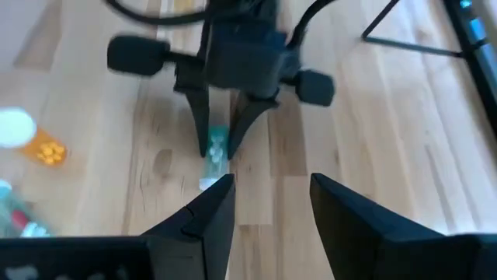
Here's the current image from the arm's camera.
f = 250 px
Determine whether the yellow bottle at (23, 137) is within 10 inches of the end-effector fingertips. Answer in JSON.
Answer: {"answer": true}
